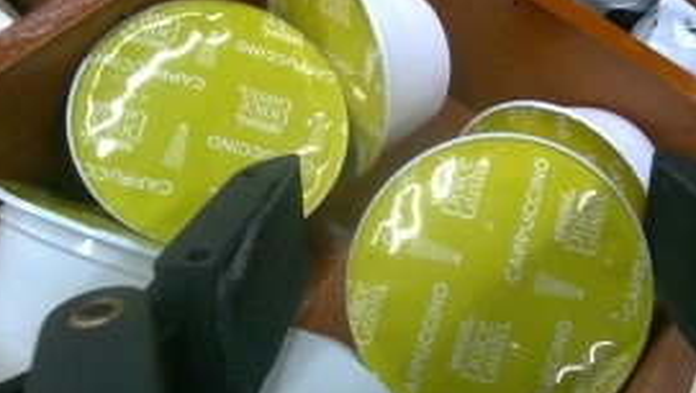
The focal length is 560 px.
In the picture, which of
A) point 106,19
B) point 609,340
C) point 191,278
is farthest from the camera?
point 106,19

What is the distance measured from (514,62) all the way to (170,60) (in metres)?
0.081

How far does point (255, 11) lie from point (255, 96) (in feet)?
0.065

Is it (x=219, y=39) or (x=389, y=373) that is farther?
(x=219, y=39)

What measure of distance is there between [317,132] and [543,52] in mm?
59

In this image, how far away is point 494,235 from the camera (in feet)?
0.269

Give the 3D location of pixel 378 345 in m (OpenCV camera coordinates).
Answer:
(0.006, 0.025, 0.097)

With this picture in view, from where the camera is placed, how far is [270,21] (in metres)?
0.123

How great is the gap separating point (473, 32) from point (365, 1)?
3.8cm

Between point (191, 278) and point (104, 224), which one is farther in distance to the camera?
point (104, 224)

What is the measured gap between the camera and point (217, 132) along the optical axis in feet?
0.379

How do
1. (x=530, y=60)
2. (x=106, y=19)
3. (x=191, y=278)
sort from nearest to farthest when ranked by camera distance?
(x=191, y=278), (x=106, y=19), (x=530, y=60)

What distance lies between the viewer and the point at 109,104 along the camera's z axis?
111 millimetres

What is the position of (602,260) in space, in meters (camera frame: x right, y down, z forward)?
(0.038, 0.010, 0.079)

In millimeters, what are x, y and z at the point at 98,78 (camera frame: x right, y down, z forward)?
(-47, -23, 112)

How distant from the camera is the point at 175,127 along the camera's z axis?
0.113 metres

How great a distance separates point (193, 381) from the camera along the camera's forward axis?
6.9 centimetres

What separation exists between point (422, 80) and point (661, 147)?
0.061 meters

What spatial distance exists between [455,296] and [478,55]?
8.0cm

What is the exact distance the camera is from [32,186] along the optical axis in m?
0.121

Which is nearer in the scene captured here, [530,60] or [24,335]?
[24,335]

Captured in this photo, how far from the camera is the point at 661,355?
0.289 feet

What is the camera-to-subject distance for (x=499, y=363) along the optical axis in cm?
9.3
